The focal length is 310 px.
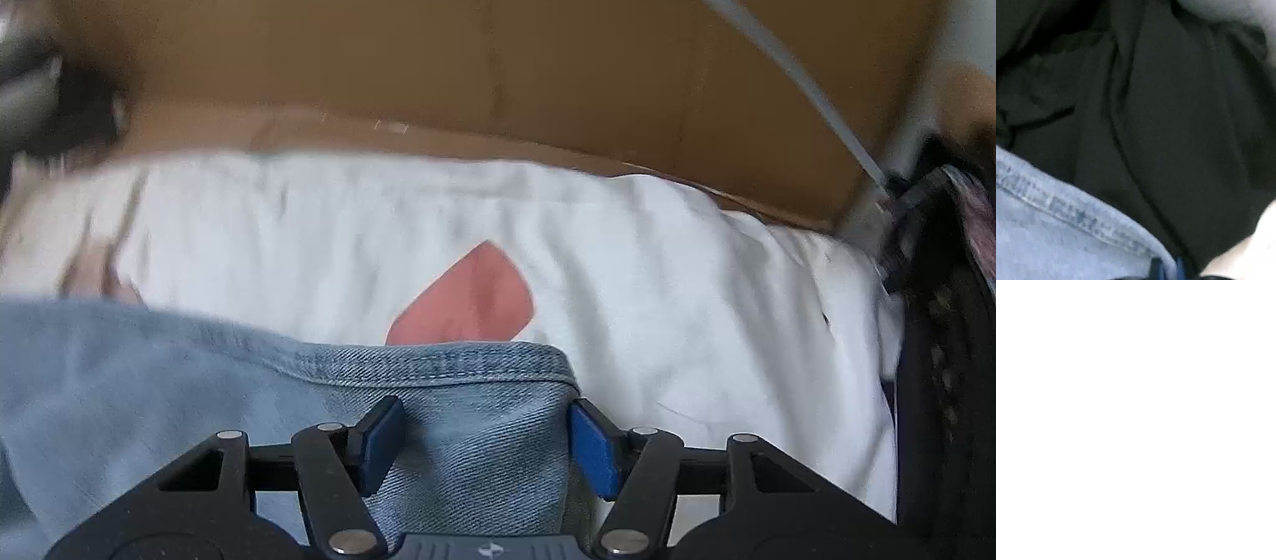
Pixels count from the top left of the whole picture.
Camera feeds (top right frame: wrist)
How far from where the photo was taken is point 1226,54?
18.1cm

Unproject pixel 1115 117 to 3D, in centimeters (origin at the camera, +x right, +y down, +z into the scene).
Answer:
(-1.2, -1.3, 17.7)

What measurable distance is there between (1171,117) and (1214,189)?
0.05m

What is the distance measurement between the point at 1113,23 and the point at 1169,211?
12.1cm

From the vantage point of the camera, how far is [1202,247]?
175 mm

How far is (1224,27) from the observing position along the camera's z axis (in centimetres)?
18.3

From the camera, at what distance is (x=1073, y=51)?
18.6 cm

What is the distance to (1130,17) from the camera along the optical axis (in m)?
0.19

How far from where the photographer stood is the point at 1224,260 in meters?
0.20

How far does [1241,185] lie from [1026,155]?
133mm

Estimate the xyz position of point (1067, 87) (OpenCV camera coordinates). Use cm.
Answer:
(-4.1, -3.2, 18.2)

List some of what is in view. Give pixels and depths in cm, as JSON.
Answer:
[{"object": "crumpled black garment", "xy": [1150, 104], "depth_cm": 17.7}]

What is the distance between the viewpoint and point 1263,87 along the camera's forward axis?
18.3 cm

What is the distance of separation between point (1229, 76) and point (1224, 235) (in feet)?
0.33

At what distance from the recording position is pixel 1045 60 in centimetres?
18.6
